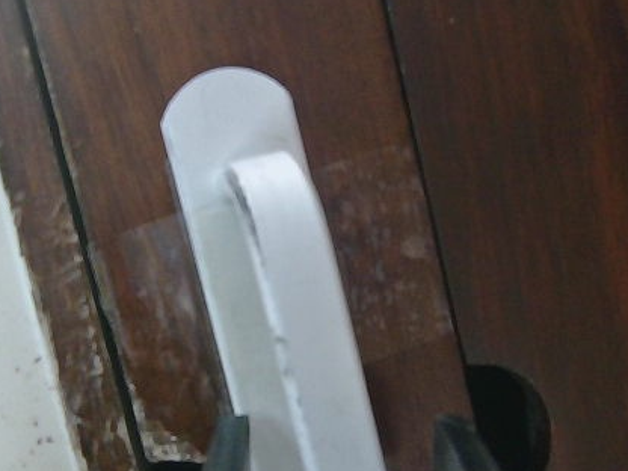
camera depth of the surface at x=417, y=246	0.171 metres
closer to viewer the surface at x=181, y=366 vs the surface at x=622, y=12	the surface at x=181, y=366
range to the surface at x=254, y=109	0.157 metres
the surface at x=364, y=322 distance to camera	0.168 metres
